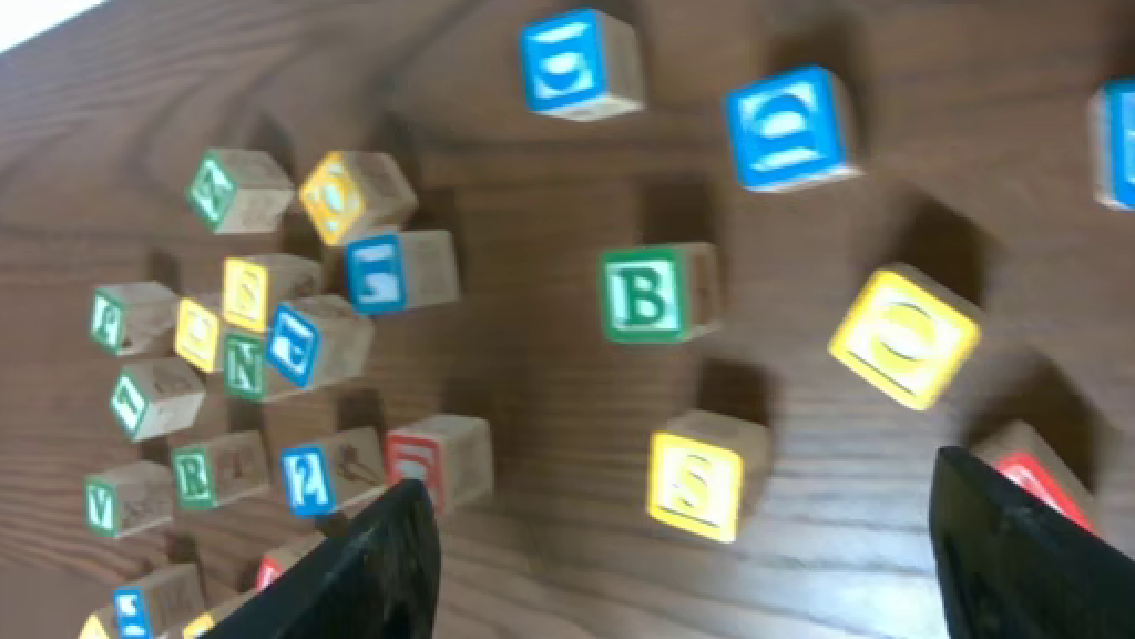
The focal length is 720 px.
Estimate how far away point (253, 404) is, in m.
0.376
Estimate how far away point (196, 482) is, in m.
0.353
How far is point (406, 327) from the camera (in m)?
0.323
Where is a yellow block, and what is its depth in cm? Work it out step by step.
Pixel: (694, 482)
Opposite edges: (649, 476), (739, 498)
Apparent size = √((739 - 649)² + (498 - 476)²) = 93 px
True size ≈ 3.1 cm
Distance = focal length × true size / apparent size = 720 × 3.1 / 93 = 24.0 cm
